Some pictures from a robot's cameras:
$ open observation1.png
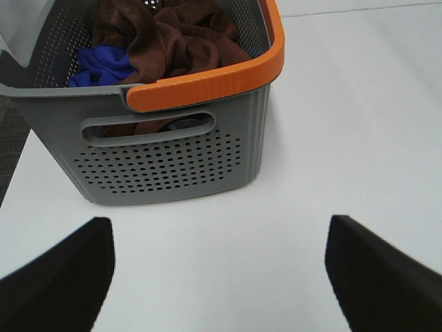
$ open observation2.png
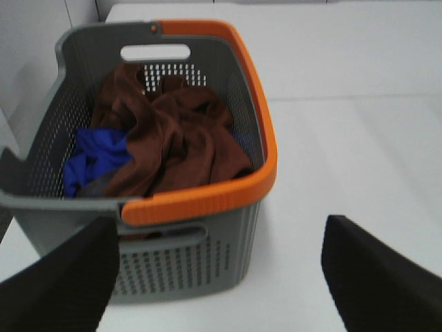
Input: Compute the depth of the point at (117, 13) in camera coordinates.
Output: About 109.7 centimeters
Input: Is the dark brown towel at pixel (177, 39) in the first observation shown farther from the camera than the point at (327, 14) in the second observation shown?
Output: No
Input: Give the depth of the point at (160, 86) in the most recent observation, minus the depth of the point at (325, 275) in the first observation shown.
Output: 23.9 centimeters
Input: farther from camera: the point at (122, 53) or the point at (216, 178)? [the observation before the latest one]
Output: The point at (122, 53)
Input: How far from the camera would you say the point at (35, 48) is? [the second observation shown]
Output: About 60.4 centimeters
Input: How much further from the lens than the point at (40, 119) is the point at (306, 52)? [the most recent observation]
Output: About 50.2 centimeters
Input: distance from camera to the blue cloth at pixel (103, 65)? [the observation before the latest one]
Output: About 46.6 centimeters
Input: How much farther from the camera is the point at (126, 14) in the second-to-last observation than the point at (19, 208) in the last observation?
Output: 16.5 centimeters
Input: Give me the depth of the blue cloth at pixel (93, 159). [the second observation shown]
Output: About 47.1 centimeters
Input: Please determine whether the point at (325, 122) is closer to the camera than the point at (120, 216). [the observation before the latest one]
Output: No
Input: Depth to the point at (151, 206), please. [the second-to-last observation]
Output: About 41.9 centimeters
